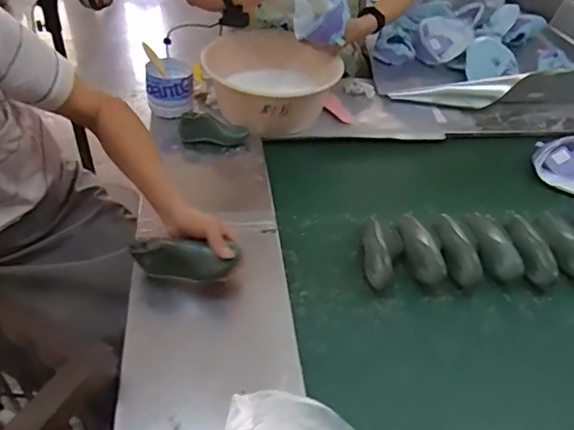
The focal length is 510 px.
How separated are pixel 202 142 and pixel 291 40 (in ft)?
1.036

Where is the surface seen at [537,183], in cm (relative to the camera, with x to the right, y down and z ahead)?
(54.6, -6.9, 111.2)

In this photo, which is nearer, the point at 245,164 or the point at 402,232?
the point at 402,232

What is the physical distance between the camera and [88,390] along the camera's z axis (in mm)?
618

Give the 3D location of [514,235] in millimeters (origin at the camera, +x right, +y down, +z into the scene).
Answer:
(420, 38, 938)

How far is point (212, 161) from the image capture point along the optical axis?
1.084 metres

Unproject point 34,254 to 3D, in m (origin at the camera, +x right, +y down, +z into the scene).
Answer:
(-0.456, 0.071, 0.921)

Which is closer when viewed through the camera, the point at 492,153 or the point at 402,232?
the point at 402,232

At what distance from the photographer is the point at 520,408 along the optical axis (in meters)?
0.727

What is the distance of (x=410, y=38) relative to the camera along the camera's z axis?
138.3 cm

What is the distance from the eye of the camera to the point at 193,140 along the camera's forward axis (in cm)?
108.1

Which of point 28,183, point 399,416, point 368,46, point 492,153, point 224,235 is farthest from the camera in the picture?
point 368,46

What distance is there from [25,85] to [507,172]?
971 mm

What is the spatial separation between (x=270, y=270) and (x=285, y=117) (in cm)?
40.5

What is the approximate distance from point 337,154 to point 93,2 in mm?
771

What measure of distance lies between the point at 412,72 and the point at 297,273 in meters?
0.800

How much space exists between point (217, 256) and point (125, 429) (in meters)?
0.260

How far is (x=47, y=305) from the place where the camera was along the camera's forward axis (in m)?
0.893

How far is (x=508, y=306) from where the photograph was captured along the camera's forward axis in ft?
2.809

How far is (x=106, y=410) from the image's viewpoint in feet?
2.114

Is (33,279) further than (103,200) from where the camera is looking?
No

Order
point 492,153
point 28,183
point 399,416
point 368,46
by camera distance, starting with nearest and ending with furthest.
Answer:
point 399,416
point 28,183
point 492,153
point 368,46

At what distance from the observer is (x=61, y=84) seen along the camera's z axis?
787mm
